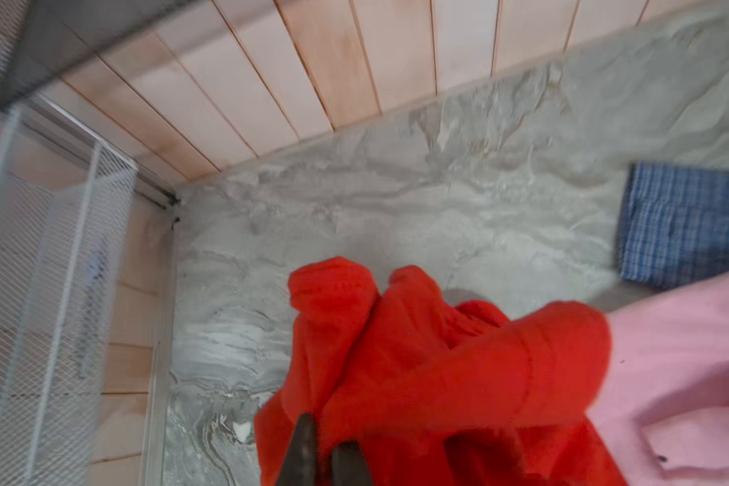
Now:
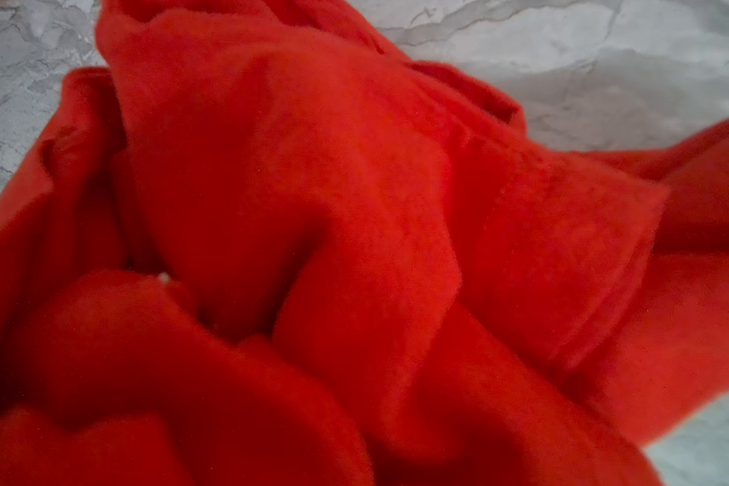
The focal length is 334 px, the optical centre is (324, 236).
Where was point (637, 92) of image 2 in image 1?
[460, 208]
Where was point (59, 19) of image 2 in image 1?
[241, 189]
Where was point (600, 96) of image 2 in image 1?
[450, 210]
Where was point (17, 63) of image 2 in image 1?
[219, 208]
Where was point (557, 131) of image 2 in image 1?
[438, 221]
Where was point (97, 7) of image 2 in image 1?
[260, 184]
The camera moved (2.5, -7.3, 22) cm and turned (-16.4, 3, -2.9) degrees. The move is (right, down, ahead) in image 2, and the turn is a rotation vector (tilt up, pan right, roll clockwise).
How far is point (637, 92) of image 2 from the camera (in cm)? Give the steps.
In image 1: (460, 208)
Lens distortion: small, but non-square pixels can throw off triangulation
Depth by eye ≈ 10.5 cm
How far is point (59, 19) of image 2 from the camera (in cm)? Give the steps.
In image 1: (241, 189)
Lens distortion: small, but non-square pixels can throw off triangulation
Depth by eye ≈ 19.6 cm
